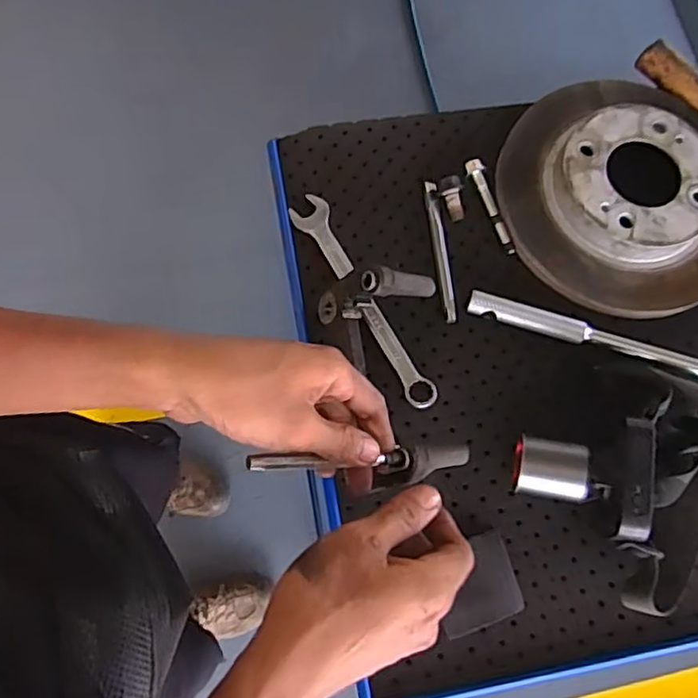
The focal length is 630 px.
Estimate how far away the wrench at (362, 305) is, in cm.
51.7
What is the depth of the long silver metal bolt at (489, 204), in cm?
54.8
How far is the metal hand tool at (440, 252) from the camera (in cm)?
54.2
